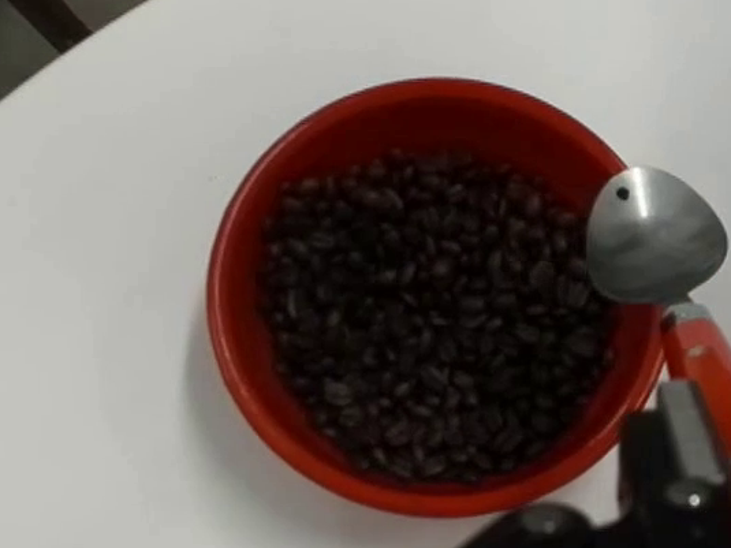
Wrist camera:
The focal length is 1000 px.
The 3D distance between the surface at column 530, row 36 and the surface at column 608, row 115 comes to 5 cm.
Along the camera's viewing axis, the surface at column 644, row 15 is 45 cm out.
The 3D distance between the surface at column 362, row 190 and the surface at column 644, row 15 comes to 16 cm.
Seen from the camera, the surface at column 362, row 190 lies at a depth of 39 cm.
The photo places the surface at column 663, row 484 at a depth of 13 cm.
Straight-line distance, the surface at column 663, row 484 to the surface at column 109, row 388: 31 cm.
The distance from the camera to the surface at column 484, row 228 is 39 cm.
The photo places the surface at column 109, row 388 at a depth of 41 cm.
